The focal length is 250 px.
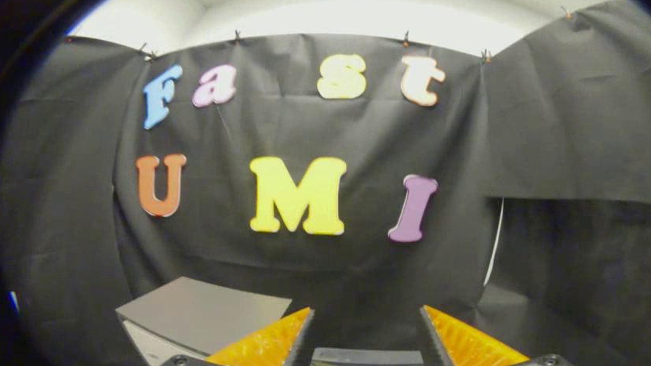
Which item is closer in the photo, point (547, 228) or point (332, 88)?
point (547, 228)

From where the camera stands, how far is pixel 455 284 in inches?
32.10

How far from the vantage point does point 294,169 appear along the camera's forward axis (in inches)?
35.28

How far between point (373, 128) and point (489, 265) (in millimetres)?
758

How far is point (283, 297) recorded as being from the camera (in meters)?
0.893

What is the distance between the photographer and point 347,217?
0.878 m

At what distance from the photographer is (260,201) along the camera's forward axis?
2.972ft

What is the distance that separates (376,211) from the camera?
87.0 cm

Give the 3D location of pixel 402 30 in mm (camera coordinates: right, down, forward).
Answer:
(277, -766, 852)

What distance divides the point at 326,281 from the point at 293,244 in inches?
8.13

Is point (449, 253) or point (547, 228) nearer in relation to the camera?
point (547, 228)

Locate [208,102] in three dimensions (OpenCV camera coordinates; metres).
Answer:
(-0.515, -0.406, 0.946)

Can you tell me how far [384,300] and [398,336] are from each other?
0.232m

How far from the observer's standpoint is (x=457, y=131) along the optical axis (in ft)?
2.733

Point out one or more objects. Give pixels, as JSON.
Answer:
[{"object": "grey box", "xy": [196, 320]}]

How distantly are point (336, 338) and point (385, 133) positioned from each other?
3.152 ft

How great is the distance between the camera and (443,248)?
2.787 feet
